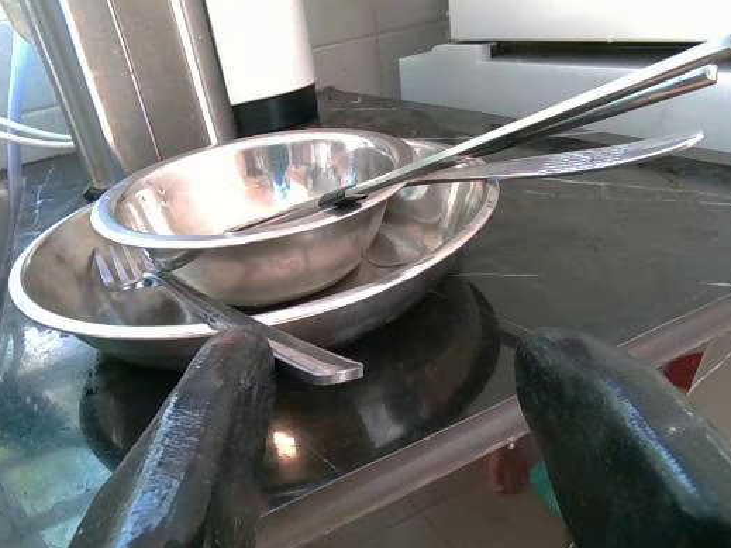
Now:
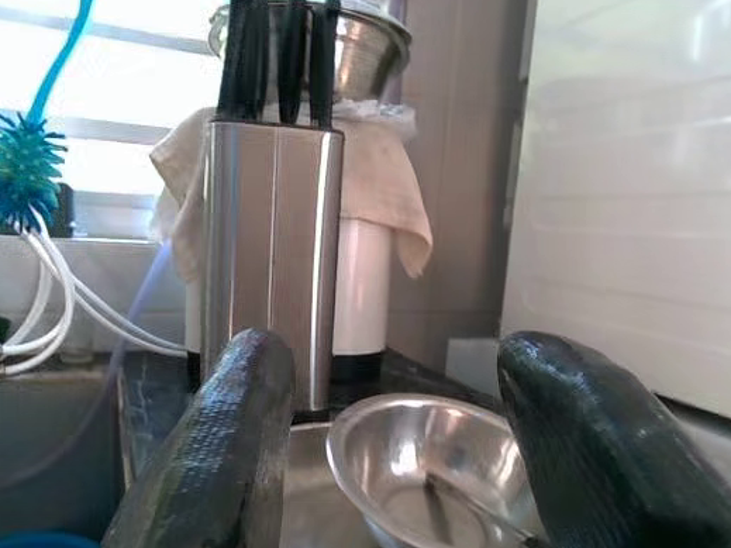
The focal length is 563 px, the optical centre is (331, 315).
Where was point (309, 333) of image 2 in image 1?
[185, 67]
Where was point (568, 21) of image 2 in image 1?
out of view
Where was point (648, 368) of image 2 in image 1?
[621, 11]
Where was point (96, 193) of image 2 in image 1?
out of view
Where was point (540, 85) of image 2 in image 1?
out of view
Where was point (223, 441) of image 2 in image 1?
on the gripper
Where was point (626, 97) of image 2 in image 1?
out of view
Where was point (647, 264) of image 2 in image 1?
out of view
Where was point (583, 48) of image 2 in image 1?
out of view
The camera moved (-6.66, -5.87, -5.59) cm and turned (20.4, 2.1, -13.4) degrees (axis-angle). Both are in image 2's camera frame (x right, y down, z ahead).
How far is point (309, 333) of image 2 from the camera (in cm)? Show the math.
Match in image 1: (185, 67)
Lens distortion: small
With the camera's turn undone = (185, 67) rotated by (-20.4, -2.1, 13.4) degrees = (212, 253)
Disparity in x = 212 - 309 = -97 px
Pixels from centre = 212 - 331 = -119 px
Depth = (focal length * move right - pixels from centre * move ahead) / disparity = (563 * (-6.66) - (-119) * (-5.59)) / (-97) = (-3749.58 - 665.21) / (-97) = -4414.79 / (-97) = 45.5 cm
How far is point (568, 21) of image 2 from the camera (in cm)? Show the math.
Match in image 1: out of view, so can't triangulate
Estimated depth: about 56.6 cm
